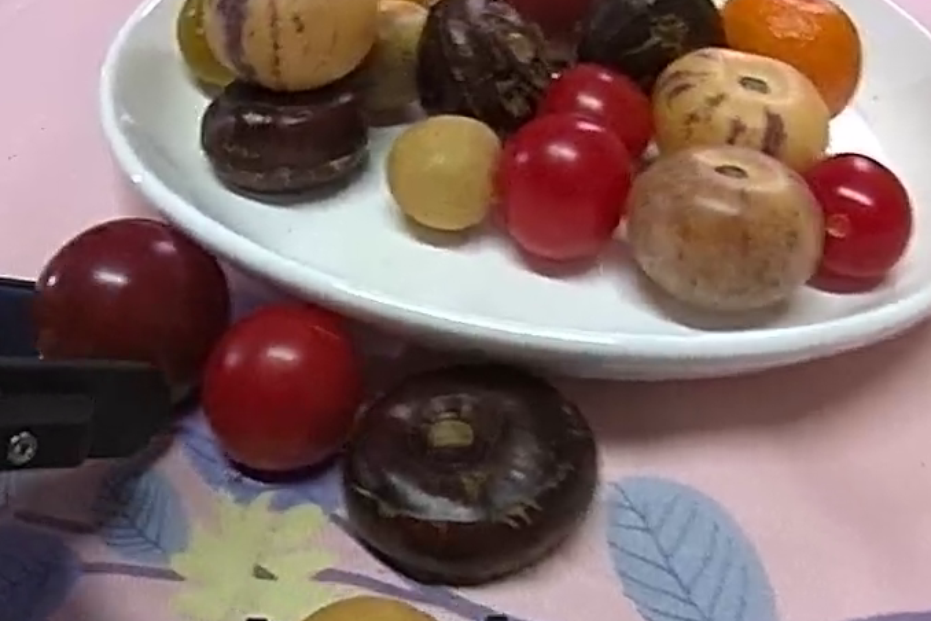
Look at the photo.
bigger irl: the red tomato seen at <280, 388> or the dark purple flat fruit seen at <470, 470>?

The dark purple flat fruit

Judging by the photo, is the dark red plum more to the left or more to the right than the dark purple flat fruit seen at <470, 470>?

Left

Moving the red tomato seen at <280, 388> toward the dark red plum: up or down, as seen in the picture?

Up

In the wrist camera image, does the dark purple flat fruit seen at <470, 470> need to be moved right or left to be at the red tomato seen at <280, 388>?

Left

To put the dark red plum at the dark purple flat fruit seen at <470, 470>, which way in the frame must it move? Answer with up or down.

Down

